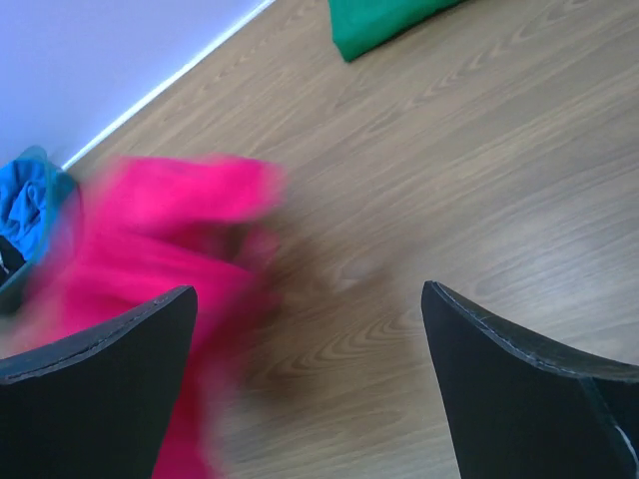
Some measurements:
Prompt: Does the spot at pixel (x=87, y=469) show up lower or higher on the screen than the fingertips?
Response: lower

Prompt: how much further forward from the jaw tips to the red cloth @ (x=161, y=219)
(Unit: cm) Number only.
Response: 11.1

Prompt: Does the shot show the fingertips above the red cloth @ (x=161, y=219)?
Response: no

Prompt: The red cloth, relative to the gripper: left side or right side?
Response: left

